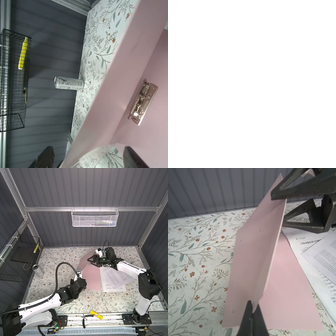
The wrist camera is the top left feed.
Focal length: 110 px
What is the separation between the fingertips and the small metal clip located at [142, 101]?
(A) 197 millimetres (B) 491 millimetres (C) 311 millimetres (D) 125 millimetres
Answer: A
